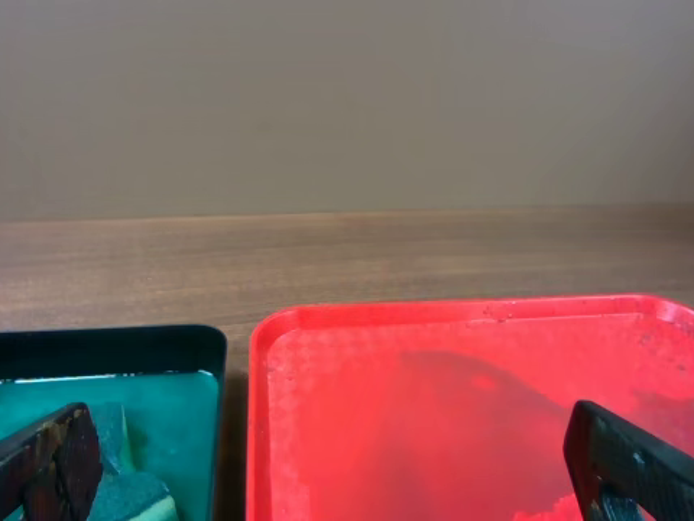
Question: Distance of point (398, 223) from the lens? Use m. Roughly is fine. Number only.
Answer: 0.61

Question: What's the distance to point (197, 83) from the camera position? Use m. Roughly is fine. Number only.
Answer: 0.52

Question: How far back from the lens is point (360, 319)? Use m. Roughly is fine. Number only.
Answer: 0.41

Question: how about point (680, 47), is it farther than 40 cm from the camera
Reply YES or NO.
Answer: YES

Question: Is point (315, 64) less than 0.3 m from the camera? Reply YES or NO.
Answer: NO

